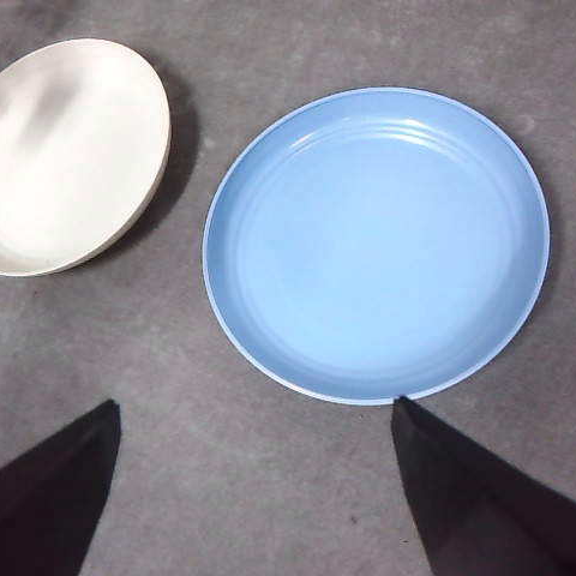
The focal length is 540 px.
To get to the white plate at (45,183), must the blue plate at (375,237) move right or left in the picture?
(a) left (b) right
-> a
Is the blue plate at (375,237) less broad than 20 inches?
(a) No (b) Yes
-> b
